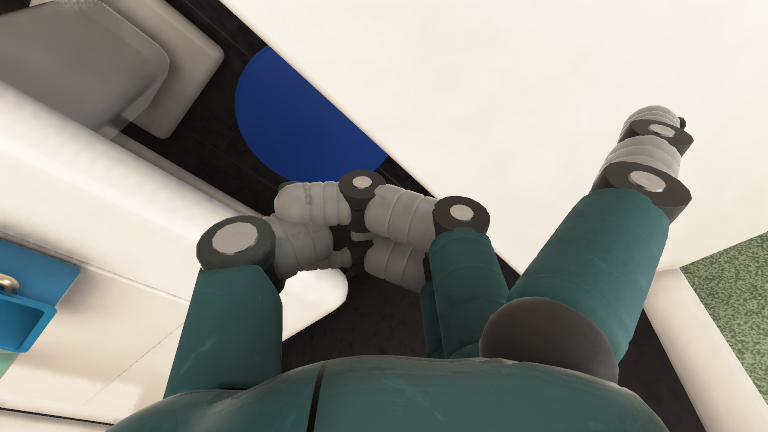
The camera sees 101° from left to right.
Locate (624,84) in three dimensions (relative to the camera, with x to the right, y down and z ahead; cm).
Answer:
(22.2, -12.1, 29.6)

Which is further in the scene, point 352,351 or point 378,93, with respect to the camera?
point 352,351

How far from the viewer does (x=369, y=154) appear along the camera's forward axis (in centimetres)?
97.3

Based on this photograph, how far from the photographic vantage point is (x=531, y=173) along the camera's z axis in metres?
0.36

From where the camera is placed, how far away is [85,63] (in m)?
0.72

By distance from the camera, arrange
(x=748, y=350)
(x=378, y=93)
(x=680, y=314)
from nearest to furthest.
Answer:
(x=378, y=93) → (x=680, y=314) → (x=748, y=350)

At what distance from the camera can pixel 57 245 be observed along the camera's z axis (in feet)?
1.25

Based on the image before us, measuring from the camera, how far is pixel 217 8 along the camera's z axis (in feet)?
3.16

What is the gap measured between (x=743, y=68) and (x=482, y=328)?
0.41 metres

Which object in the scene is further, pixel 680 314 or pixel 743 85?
pixel 680 314

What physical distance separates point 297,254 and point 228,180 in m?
1.44

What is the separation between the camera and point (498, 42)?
0.867 feet

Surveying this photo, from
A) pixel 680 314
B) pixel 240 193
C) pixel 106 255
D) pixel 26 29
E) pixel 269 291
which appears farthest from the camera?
pixel 240 193

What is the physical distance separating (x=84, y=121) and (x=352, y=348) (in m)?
1.25

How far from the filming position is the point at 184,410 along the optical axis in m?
0.04

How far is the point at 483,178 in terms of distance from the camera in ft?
1.18

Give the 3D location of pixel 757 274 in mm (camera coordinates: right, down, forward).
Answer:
(737, 115, 632)

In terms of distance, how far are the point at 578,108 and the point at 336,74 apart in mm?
231

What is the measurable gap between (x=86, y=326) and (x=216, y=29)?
909 mm

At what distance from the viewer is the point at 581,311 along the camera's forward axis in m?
0.05

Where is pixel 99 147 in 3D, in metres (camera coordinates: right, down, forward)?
(-0.303, -0.073, 0.342)

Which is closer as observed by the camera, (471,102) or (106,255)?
(471,102)

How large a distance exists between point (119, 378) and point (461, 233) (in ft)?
2.75
